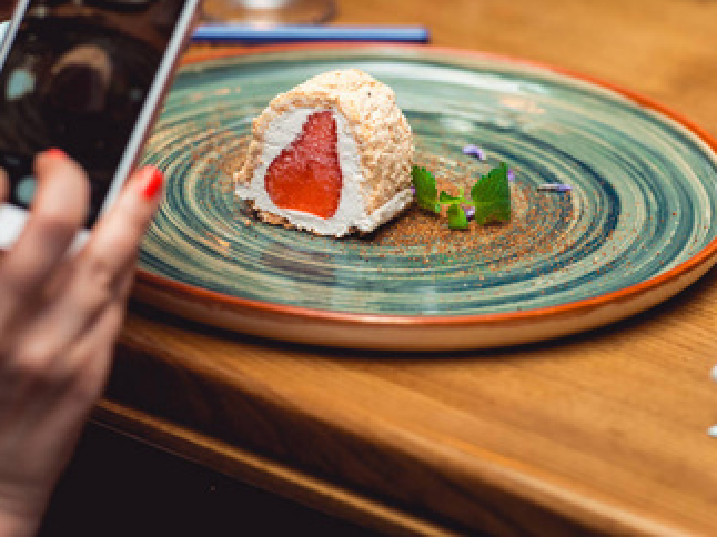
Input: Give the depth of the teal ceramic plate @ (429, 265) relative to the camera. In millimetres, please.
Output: 803 millimetres
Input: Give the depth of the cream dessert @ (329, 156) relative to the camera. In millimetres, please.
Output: 858 millimetres
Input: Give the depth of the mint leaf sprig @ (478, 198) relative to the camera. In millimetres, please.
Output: 829 millimetres
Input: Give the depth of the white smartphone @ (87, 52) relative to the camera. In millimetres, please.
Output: 735 millimetres
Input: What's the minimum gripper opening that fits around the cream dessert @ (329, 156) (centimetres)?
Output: 8.0 centimetres
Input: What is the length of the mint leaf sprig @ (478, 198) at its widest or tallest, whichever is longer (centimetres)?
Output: 4.0 centimetres
